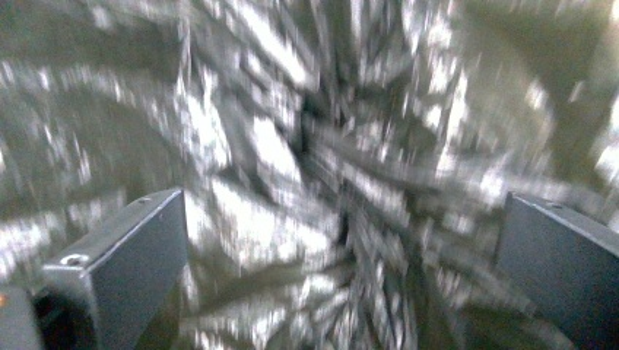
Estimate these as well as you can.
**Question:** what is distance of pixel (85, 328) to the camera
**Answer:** 6.2 cm

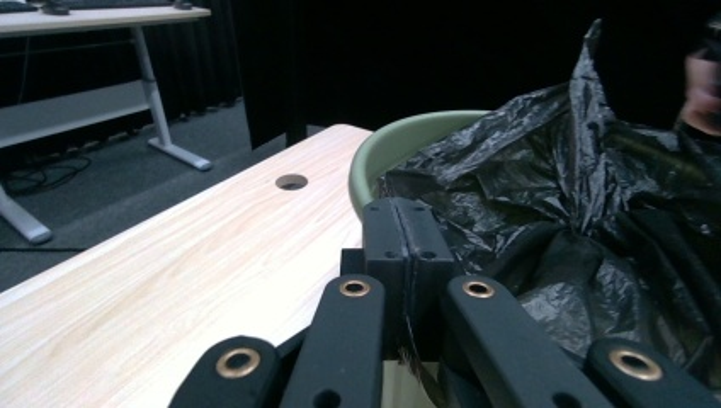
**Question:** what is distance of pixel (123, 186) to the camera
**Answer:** 176.1 cm

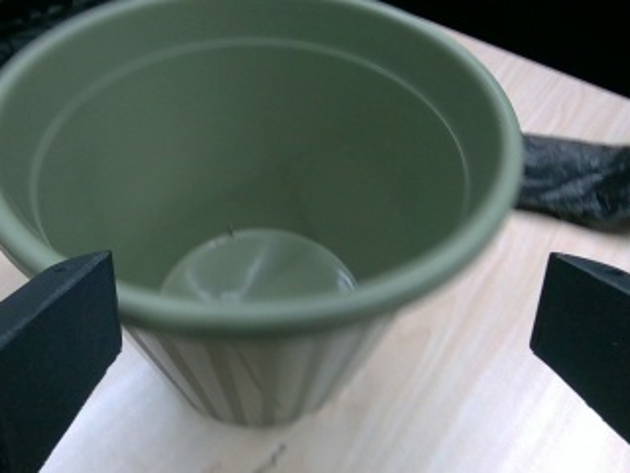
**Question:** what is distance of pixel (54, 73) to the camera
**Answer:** 20.0 cm

